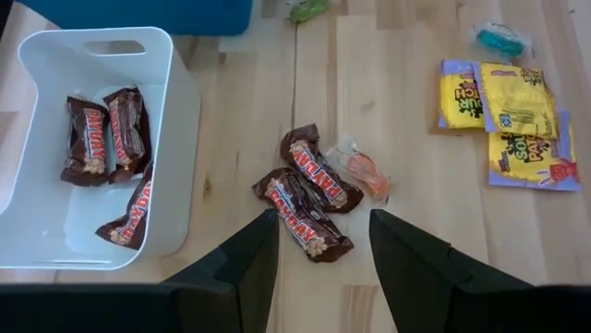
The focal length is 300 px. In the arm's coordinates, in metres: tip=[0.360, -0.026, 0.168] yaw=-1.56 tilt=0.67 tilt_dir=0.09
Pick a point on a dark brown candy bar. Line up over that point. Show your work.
Dark brown candy bar: at (319, 237)
Where the gripper would land: (322, 247)
Offset right in the picture ≈ -0.002 m
Offset up in the picture ≈ 0.008 m
Picture right, in the arm's axes = (cos(yaw), sin(yaw)) = (cos(-1.56), sin(-1.56)) = (0.011, -1.000)
Picture up, in the arm's axes = (-sin(yaw), cos(yaw)) = (1.000, 0.011)
Move = offset right × picture right + offset up × picture up = -0.002 × (0.011, -1.000) + 0.008 × (1.000, 0.011) = (0.008, 0.002) m
Goal = tip + move = (0.360, -0.026) + (0.008, 0.002) = (0.368, -0.024) m
Distance to move = √(0.008² + 0.002²) = 0.008 m
Lined up to begin with (within 0.02 m)? 0.008 < 0.02, so yes
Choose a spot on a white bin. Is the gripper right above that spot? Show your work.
White bin: at (56, 212)
Where the gripper would land: (322, 247)
Offset right in the picture ≈ -0.250 m
Offset up in the picture ≈ 0.032 m
Picture right, in the arm's axes = (cos(yaw), sin(yaw)) = (cos(-1.56), sin(-1.56)) = (0.011, -1.000)
Picture up, in the arm's axes = (-sin(yaw), cos(yaw)) = (1.000, 0.011)
Move = offset right × picture right + offset up × picture up = -0.250 × (0.011, -1.000) + 0.032 × (1.000, 0.011) = (0.029, 0.250) m
Goal = tip + move = (0.360, -0.026) + (0.029, 0.250) = (0.389, 0.224) m
Distance to move = √(0.029² + 0.250²) = 0.252 m
Lined up (within 0.02 m)? 0.252 ≥ 0.02, so no
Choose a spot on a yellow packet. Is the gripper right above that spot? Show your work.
Yellow packet: at (518, 98)
Where the gripper would land: (322, 247)
Offset right in the picture ≈ 0.186 m
Offset up in the picture ≈ 0.133 m
Picture right, in the arm's axes = (cos(yaw), sin(yaw)) = (cos(-1.56), sin(-1.56)) = (0.011, -1.000)
Picture up, in the arm's axes = (-sin(yaw), cos(yaw)) = (1.000, 0.011)
Move = offset right × picture right + offset up × picture up = 0.186 × (0.011, -1.000) + 0.133 × (1.000, 0.011) = (0.135, -0.185) m
Goal = tip + move = (0.360, -0.026) + (0.135, -0.185) = (0.495, -0.211) m
Distance to move = √(0.135² + (-0.185)²) = 0.229 m
Lined up (within 0.02 m)? 0.229 ≥ 0.02, so no
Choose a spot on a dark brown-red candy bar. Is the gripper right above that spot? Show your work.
Dark brown-red candy bar: at (339, 195)
Where the gripper would land: (322, 247)
Offset right in the picture ≈ 0.016 m
Offset up in the picture ≈ 0.044 m
Picture right, in the arm's axes = (cos(yaw), sin(yaw)) = (cos(-1.56), sin(-1.56)) = (0.011, -1.000)
Picture up, in the arm's axes = (-sin(yaw), cos(yaw)) = (1.000, 0.011)
Move = offset right × picture right + offset up × picture up = 0.016 × (0.011, -1.000) + 0.044 × (1.000, 0.011) = (0.044, -0.016) m
Goal = tip + move = (0.360, -0.026) + (0.044, -0.016) = (0.404, -0.042) m
Distance to move = √(0.044² + (-0.016)²) = 0.047 m
Lined up (within 0.02 m)? 0.047 ≥ 0.02, so no
